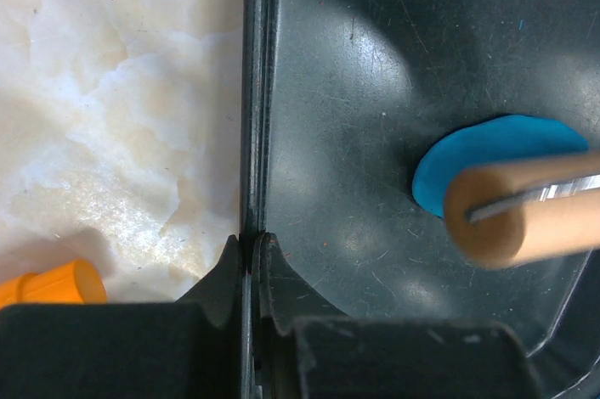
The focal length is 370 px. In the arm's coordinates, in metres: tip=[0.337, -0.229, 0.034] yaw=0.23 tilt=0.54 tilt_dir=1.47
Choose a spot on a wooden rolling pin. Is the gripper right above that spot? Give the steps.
Wooden rolling pin: pixel (525, 207)
Spot straight below the gripper: (247, 223)
Offset right in the picture ≈ 0.087 m
Offset up in the picture ≈ 0.023 m
Picture right, in the arm's axes = (cos(yaw), sin(yaw)) = (cos(0.23), sin(0.23)) = (0.974, 0.228)
Picture up, in the arm's axes = (-sin(yaw), cos(yaw)) = (-0.228, 0.974)
Move = offset right · picture right + offset up · picture up = 0.087 · (0.974, 0.228) + 0.023 · (-0.228, 0.974) = (0.079, 0.042) m
Target = tip + move = (0.337, -0.229) + (0.079, 0.042) = (0.416, -0.187) m
Distance to move = √(0.079² + 0.042²) = 0.089 m
Lined up (within 0.02 m)? 0.089 ≥ 0.02, so no
